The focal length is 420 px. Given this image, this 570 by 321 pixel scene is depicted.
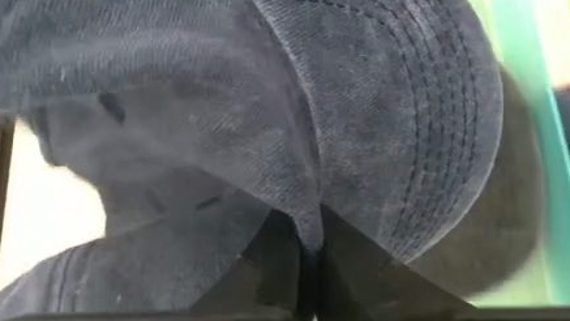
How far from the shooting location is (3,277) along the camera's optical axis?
38.8 centimetres

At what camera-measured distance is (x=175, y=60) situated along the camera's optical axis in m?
0.10

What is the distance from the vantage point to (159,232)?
120 millimetres

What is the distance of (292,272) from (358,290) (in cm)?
1.1

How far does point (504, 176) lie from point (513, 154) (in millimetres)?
12

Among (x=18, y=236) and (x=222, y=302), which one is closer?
(x=222, y=302)

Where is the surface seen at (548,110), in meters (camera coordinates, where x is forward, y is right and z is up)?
(0.212, 0.128, 0.025)

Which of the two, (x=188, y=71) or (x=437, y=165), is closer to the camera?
(x=188, y=71)

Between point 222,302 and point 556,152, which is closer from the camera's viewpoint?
point 222,302

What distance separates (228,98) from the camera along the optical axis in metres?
0.10

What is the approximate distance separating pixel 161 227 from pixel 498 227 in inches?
6.89

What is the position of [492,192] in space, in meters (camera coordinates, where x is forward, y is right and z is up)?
(0.218, 0.103, -0.016)

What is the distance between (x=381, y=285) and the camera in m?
0.07

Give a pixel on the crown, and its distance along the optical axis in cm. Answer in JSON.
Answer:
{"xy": [312, 212], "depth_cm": 9.6}

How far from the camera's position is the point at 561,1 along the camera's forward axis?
0.26m

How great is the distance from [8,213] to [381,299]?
448 mm

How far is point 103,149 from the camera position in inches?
4.45

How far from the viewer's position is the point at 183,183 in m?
0.11
